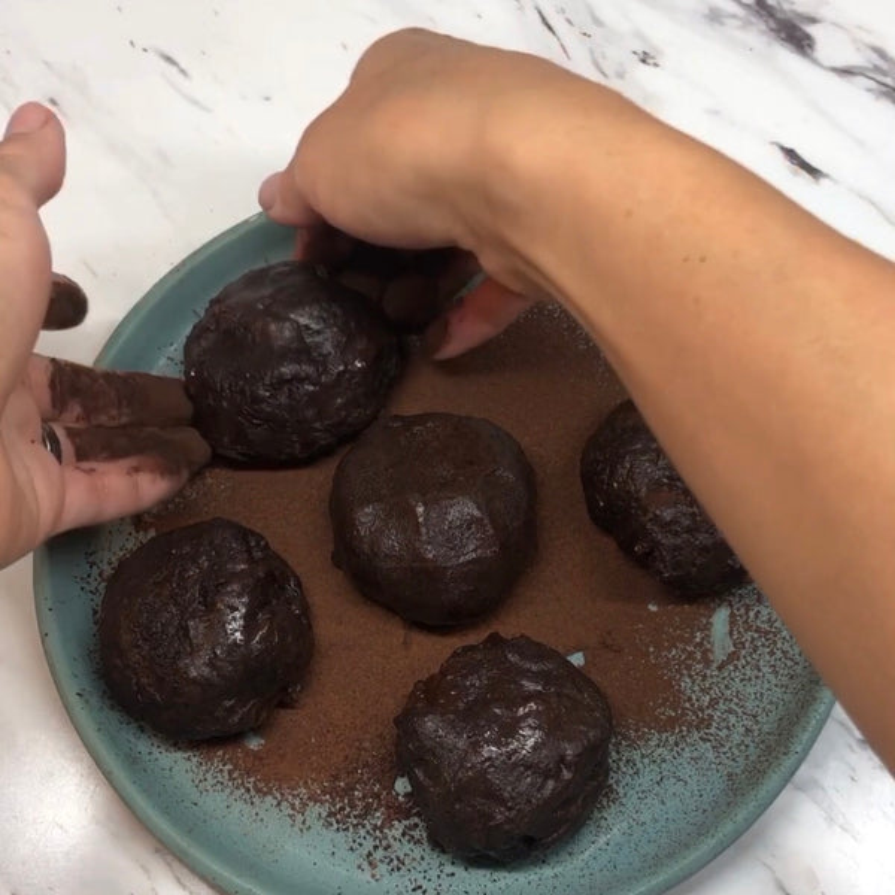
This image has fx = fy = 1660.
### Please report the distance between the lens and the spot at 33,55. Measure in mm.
672mm

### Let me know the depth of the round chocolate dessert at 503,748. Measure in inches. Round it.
20in

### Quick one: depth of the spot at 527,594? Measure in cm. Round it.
55cm

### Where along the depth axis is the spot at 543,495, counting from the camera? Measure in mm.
565mm

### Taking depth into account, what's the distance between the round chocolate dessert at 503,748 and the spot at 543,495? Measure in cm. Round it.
10cm

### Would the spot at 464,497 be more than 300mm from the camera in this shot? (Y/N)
Y

